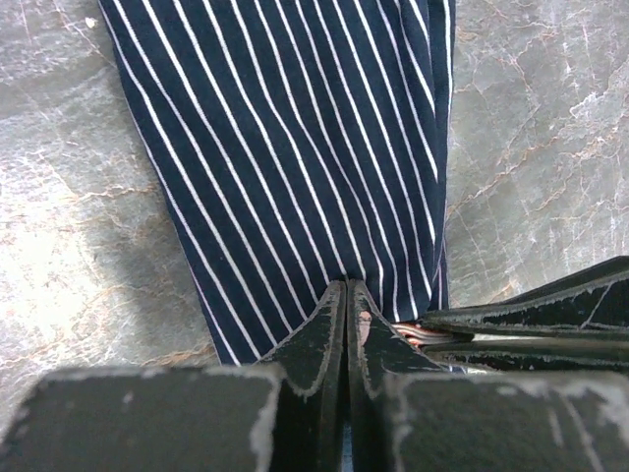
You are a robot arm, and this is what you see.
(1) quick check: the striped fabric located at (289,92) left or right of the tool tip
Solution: left
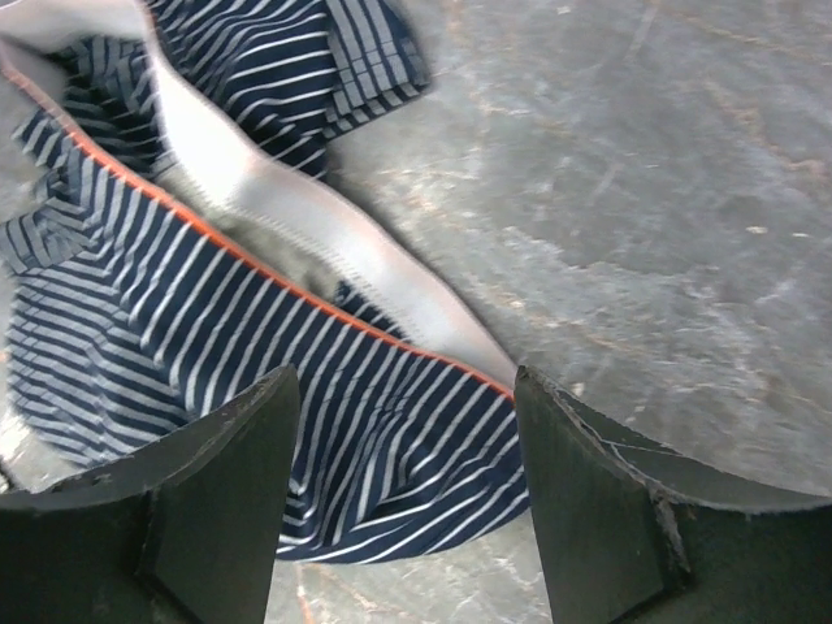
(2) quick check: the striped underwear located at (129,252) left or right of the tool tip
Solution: left
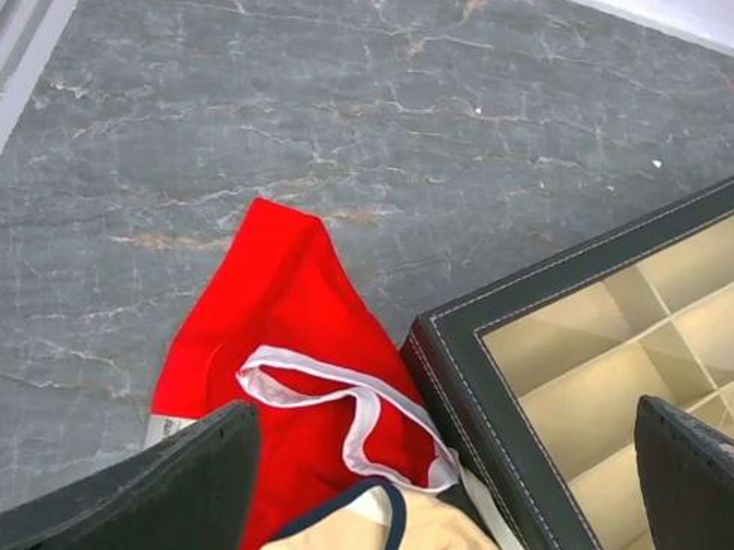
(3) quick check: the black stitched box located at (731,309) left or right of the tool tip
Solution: right
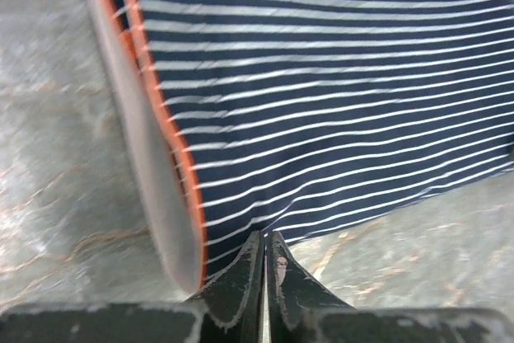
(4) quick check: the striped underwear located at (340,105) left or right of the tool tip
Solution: right
